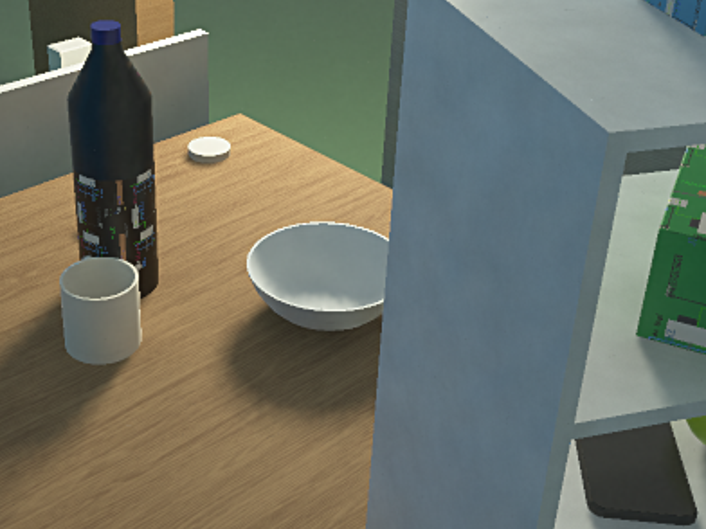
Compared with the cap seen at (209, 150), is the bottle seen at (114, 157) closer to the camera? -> Yes.
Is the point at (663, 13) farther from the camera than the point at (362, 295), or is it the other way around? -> point at (362, 295)
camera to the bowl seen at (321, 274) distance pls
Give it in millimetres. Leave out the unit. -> 1239
